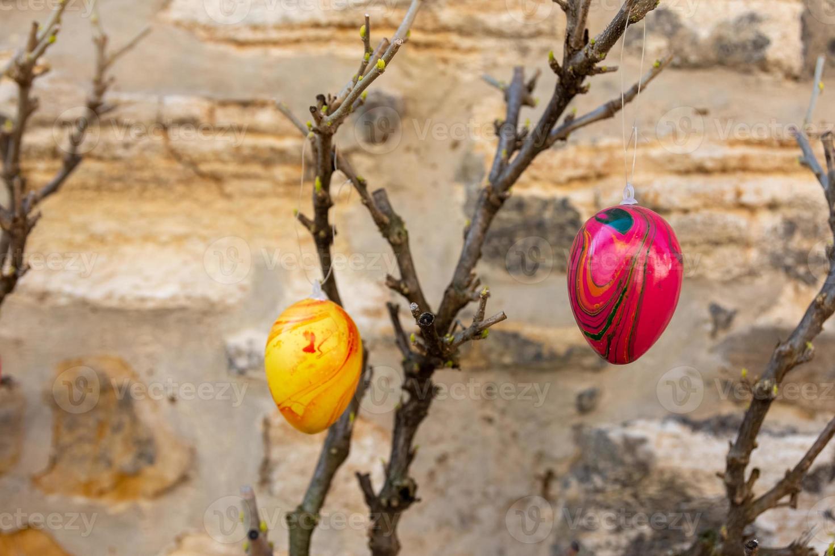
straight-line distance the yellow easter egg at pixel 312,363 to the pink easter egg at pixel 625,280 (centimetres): 13.1
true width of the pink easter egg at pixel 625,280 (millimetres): 45
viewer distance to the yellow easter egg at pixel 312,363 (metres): 0.406
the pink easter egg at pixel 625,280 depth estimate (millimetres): 386
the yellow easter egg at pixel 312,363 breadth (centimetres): 4.1
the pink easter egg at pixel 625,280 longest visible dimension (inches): 2.5
